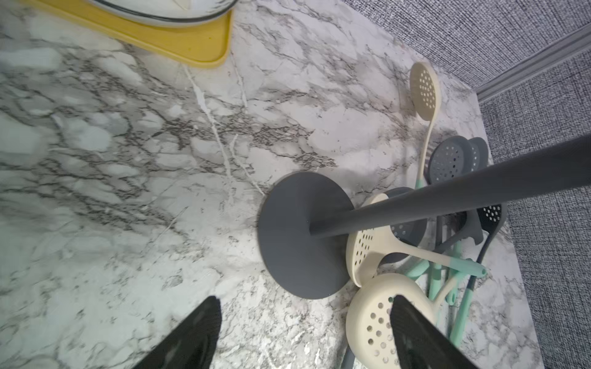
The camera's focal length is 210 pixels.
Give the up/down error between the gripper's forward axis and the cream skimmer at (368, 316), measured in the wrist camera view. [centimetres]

down by 12.1 cm

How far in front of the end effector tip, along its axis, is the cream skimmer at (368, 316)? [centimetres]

about 7.3 cm

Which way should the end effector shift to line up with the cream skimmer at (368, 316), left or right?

right

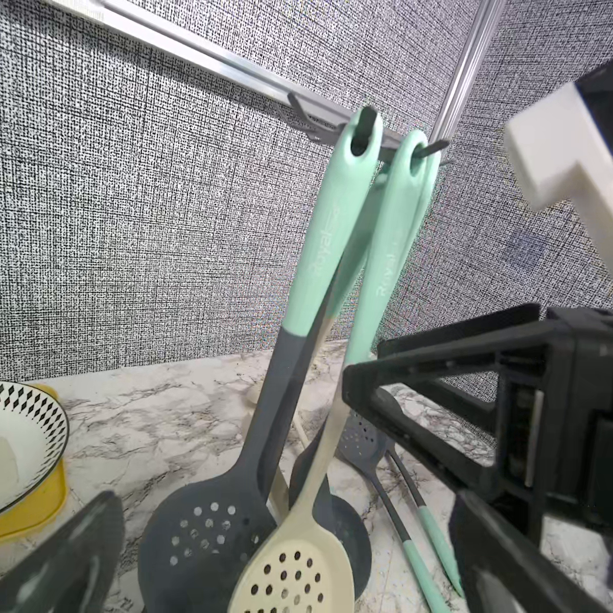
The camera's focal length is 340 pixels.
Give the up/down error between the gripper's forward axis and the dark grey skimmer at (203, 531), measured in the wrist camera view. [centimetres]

down by 14.6 cm

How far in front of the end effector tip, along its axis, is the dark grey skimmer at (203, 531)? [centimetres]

about 8.6 cm

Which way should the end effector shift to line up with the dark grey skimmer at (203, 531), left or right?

left

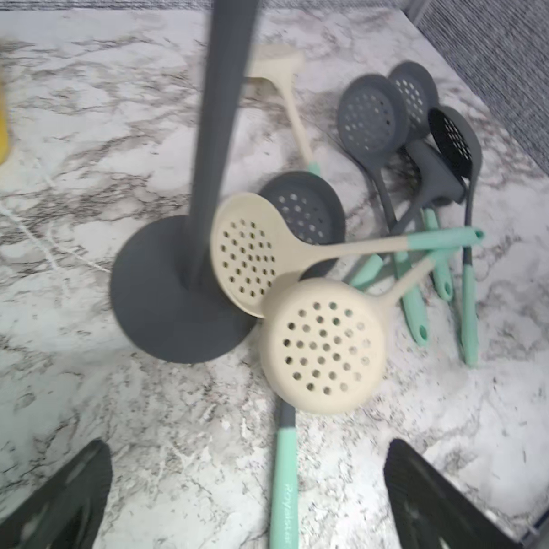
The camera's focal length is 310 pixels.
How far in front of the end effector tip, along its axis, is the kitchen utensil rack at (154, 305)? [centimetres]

about 16.4 cm

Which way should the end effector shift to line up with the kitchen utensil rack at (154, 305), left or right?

left

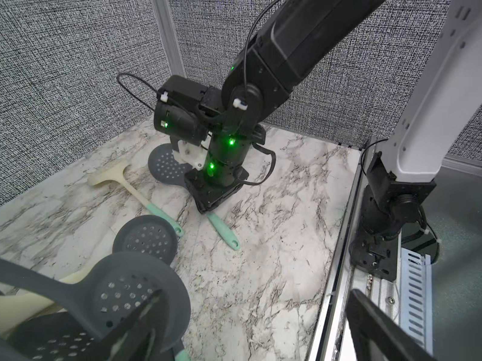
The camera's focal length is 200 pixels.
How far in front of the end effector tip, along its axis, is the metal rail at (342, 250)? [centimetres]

about 21.8 cm

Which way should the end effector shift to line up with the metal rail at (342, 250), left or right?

right

